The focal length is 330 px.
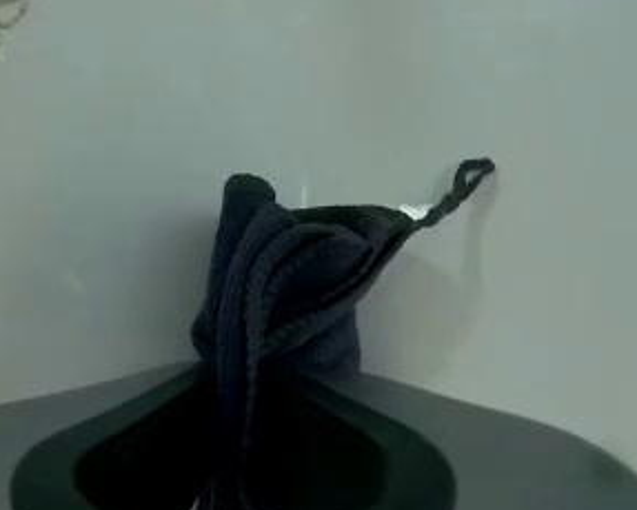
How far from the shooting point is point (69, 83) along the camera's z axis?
9.9 cm

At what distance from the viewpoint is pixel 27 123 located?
8.9cm

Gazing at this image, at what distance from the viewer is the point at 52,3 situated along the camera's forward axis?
3.51 inches

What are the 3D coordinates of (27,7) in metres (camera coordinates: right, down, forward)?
(-0.118, -0.101, 0.082)

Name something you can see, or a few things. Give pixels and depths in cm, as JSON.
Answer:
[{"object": "dark blue cloth", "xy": [280, 282], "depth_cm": 10.2}]

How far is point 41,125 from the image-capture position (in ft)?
0.304

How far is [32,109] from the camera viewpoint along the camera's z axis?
3.53 inches

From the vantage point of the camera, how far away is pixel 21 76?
85 mm

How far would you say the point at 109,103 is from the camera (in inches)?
4.37

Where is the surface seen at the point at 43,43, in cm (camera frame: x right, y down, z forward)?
(-10.9, -8.4, 8.9)

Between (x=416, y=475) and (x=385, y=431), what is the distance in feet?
0.045

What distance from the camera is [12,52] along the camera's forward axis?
0.081 meters
